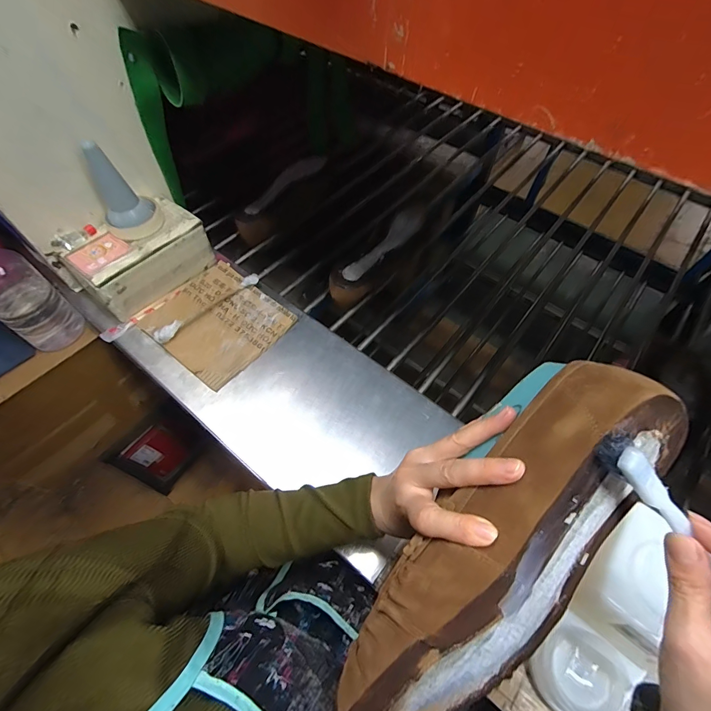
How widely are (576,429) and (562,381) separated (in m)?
0.045

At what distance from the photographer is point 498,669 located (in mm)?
233

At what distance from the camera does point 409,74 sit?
0.287m

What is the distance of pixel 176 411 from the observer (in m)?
1.049

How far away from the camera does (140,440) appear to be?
101.4 cm

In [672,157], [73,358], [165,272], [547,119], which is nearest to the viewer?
[672,157]

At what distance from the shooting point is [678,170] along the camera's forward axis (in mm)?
218

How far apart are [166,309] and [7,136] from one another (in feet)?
0.928

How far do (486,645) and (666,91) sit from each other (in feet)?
1.075

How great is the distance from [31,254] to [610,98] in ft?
2.745

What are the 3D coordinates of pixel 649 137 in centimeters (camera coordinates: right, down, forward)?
(17.3, -12.8, 21.7)

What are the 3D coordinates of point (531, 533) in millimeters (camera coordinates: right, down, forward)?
(101, 102, 212)

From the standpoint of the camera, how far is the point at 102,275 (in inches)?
21.69

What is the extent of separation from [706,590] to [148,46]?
0.813m

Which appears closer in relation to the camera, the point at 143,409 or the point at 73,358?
the point at 73,358

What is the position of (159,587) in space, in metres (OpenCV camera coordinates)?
(-0.128, 0.152, 0.242)

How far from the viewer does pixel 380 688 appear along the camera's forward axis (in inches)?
8.29

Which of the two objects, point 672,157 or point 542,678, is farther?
point 542,678

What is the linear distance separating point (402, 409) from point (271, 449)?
0.629 ft

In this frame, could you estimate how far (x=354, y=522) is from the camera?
0.323m

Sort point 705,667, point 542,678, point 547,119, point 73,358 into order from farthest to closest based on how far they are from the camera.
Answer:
1. point 73,358
2. point 542,678
3. point 547,119
4. point 705,667

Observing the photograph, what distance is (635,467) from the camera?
18.7 centimetres

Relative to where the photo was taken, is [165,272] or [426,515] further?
[165,272]
